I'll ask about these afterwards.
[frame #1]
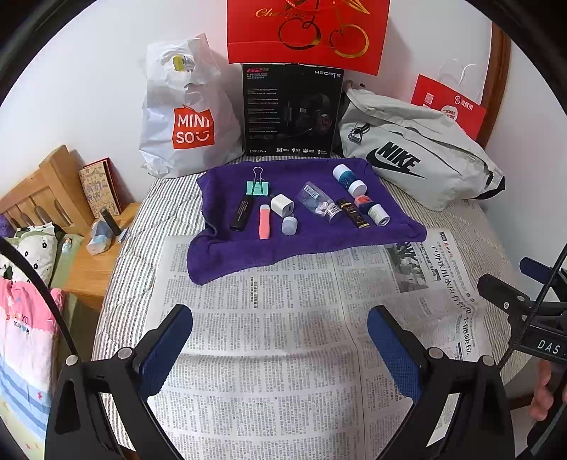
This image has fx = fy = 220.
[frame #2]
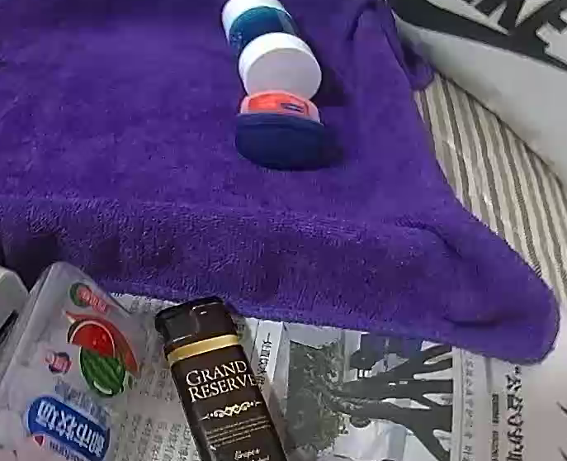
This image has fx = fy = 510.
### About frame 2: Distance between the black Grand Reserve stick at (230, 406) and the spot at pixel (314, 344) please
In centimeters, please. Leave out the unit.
3.9

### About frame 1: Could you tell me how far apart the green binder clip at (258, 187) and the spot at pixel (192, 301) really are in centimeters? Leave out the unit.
23.7

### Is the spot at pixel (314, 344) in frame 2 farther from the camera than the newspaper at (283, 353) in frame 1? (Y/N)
N

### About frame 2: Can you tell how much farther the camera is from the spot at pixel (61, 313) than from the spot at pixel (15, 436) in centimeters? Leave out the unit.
2.2

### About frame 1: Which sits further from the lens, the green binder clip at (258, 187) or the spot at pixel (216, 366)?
green binder clip at (258, 187)

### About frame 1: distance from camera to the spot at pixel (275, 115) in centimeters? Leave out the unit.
41.6

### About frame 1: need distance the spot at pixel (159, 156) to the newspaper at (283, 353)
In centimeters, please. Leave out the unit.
45.4

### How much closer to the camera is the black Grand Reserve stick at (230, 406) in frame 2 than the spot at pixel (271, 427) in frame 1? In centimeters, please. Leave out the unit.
4.2

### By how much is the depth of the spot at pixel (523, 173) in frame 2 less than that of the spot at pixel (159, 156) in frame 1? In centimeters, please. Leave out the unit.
14.8

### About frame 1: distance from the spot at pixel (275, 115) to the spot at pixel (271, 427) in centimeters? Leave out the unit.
54.2

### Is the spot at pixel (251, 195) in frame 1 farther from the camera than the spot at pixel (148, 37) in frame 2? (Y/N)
Y

